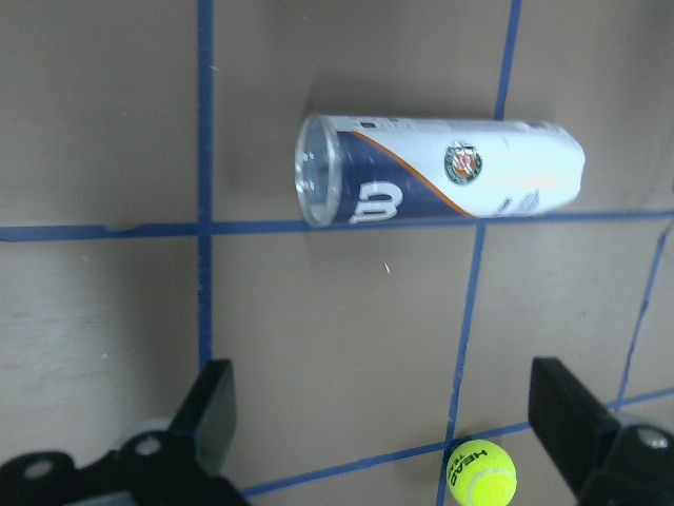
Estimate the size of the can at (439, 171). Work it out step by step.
Physical size ≈ 21.7 cm
Edges: (295, 171), (581, 171)
Size in the image = 581 - 295 = 286 px
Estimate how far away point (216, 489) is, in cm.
8.0
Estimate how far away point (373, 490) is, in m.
0.482
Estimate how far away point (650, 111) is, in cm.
47.7
